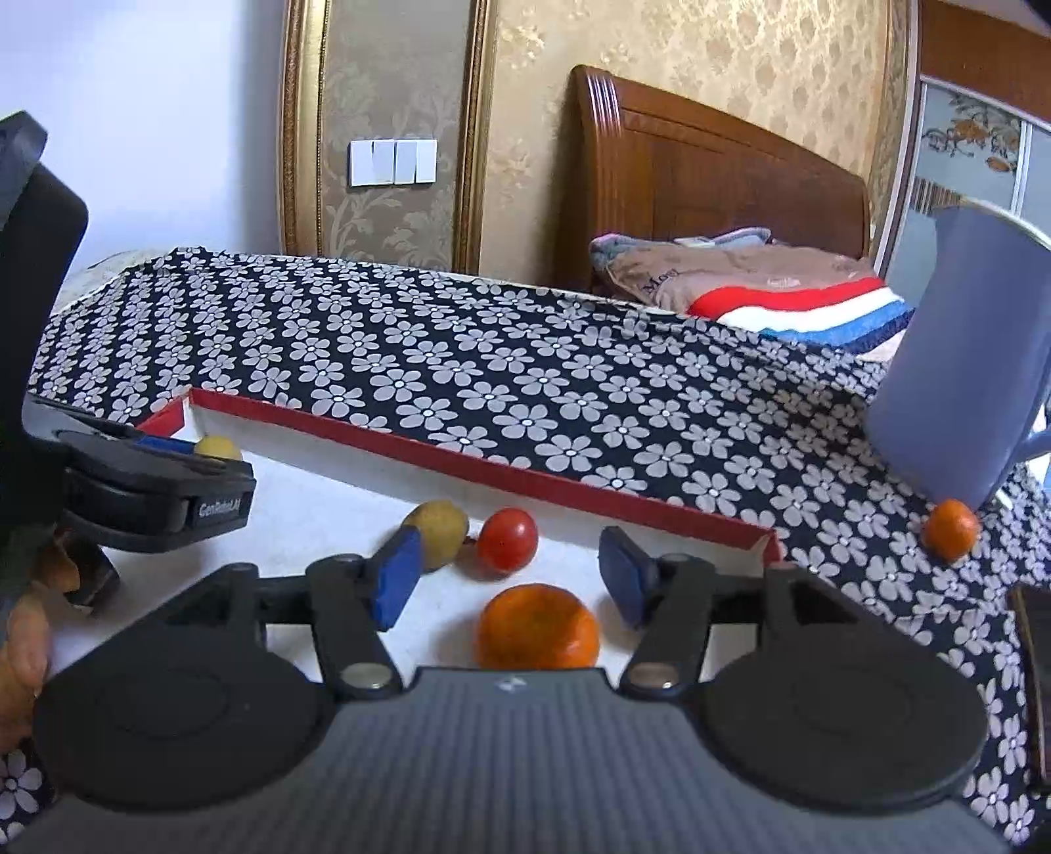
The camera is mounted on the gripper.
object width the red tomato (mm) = 24
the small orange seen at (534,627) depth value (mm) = 152
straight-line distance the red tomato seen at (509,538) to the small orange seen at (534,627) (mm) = 45
